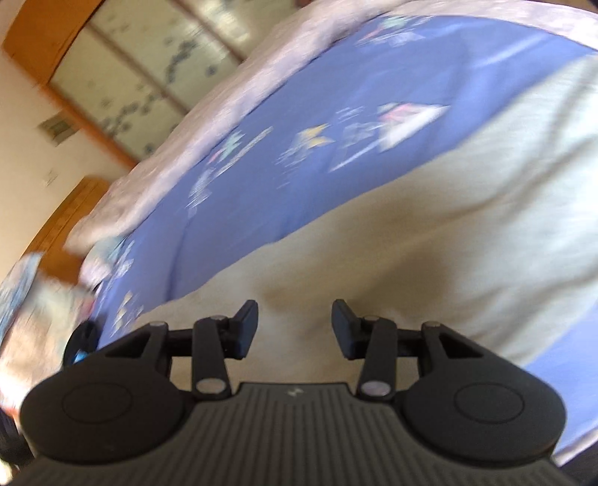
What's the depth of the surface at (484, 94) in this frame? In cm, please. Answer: ~21 cm
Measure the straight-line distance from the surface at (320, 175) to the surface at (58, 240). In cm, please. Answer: ~161 cm
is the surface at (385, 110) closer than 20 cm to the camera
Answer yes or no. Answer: No
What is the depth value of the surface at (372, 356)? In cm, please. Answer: ~7 cm
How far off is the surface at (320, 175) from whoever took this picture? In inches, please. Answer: ~13 in
